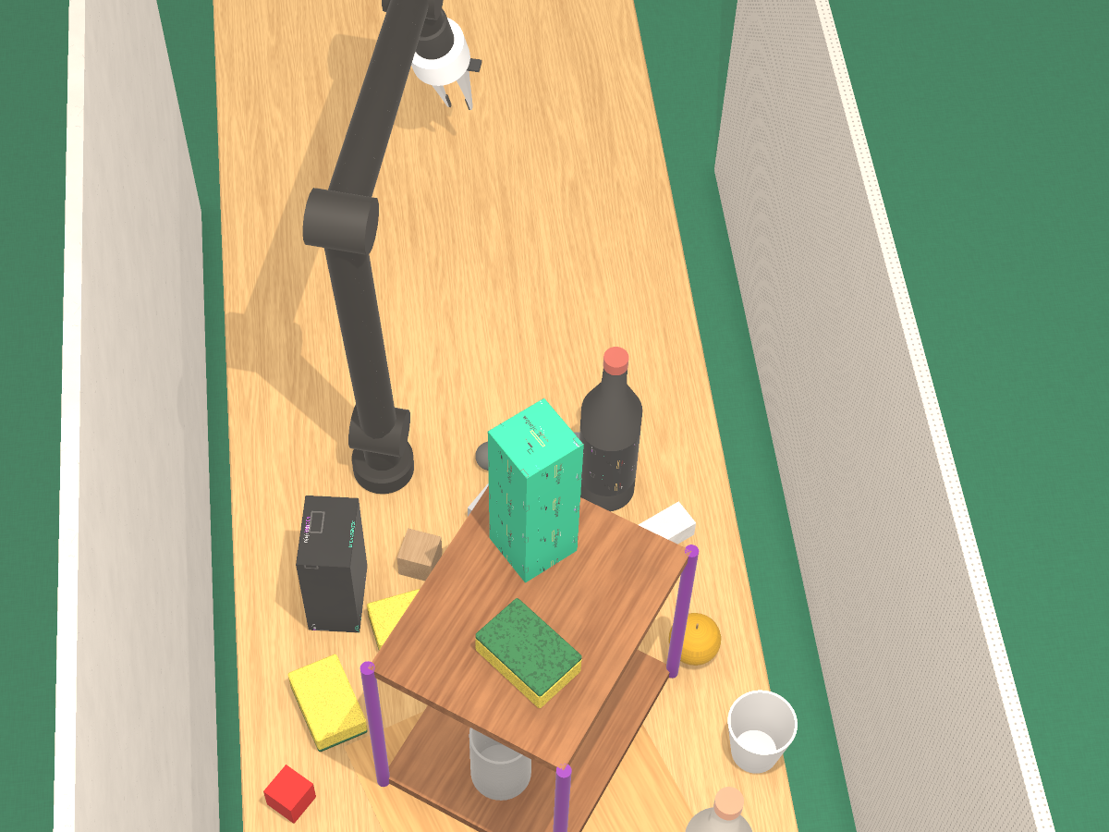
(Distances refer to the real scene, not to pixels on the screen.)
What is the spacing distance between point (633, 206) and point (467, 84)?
34.9 centimetres

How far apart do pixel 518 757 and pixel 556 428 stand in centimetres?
45.1

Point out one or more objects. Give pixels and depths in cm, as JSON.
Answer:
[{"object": "cube", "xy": [419, 554], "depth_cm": 243.0}, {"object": "box", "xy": [534, 489], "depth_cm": 194.9}]

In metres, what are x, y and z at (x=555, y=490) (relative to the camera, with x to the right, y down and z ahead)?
(0.001, 0.076, 1.982)

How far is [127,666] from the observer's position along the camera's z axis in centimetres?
228.4

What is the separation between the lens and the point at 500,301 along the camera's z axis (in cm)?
270.0

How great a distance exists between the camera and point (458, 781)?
2.30 metres

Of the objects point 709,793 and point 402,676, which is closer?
point 402,676

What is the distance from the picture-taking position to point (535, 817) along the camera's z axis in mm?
2273

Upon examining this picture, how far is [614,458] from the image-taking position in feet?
7.90

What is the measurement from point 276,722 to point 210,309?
1.46 meters

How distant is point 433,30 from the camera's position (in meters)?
2.43

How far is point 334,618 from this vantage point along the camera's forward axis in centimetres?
238.8

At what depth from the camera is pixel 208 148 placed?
387.2 centimetres

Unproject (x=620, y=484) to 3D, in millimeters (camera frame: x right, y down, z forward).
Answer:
(85, 88, 2469)

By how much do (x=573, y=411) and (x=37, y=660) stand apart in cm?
118.7

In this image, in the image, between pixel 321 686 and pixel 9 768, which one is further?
pixel 9 768

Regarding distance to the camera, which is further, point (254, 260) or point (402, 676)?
point (254, 260)
